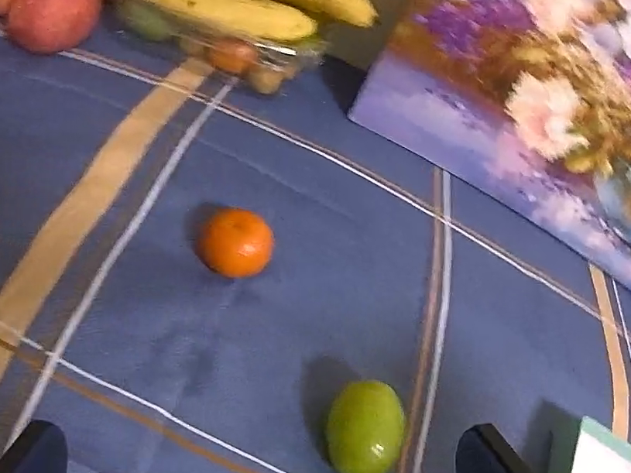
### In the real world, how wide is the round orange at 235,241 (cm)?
About 3.9 centimeters.

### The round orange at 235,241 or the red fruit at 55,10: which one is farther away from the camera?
The red fruit.

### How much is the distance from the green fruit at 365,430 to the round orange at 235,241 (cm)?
About 11.7 centimeters.

